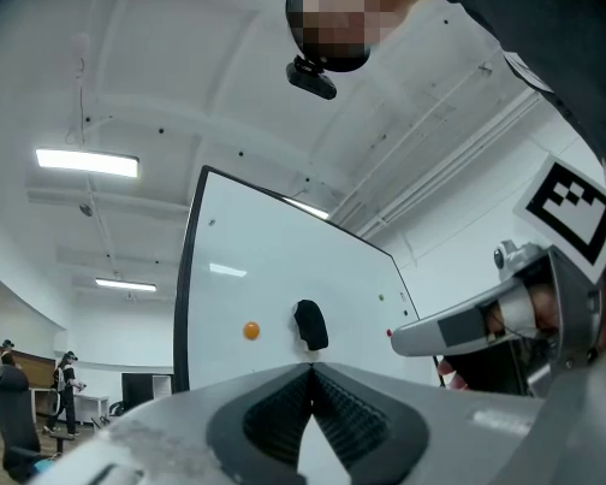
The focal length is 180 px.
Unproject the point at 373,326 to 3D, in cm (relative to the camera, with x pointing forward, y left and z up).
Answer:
(55.0, -24.1, -28.2)

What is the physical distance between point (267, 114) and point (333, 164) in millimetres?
1200

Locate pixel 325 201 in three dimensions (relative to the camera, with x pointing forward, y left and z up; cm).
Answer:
(323.7, -39.6, 73.7)

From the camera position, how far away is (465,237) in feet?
6.275

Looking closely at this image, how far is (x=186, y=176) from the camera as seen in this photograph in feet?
7.951

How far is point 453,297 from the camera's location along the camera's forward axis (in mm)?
1864

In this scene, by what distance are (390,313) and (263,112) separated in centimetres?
247.1

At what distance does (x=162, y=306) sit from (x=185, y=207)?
269.2 cm

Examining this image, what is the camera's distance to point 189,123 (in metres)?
1.874

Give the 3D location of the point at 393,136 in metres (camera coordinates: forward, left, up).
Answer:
(2.468, -1.365, 1.654)

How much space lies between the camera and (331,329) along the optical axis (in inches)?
16.61

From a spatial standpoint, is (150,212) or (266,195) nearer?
(266,195)

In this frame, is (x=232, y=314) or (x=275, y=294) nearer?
(x=232, y=314)

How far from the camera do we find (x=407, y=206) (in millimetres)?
2281

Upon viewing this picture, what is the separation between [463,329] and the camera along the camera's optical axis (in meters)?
0.074

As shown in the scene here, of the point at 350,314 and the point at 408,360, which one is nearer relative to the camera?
the point at 350,314

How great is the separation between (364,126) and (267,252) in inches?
106.52

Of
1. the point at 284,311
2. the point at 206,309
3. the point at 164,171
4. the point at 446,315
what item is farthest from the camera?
the point at 164,171

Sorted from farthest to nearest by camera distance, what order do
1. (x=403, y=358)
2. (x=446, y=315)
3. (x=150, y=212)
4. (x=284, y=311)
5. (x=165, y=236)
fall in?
(x=165, y=236), (x=150, y=212), (x=403, y=358), (x=284, y=311), (x=446, y=315)

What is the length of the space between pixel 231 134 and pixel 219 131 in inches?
6.10

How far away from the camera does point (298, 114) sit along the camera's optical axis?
6.936ft

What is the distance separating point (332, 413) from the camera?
0.068 metres

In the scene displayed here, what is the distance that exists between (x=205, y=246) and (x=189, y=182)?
110.67 inches
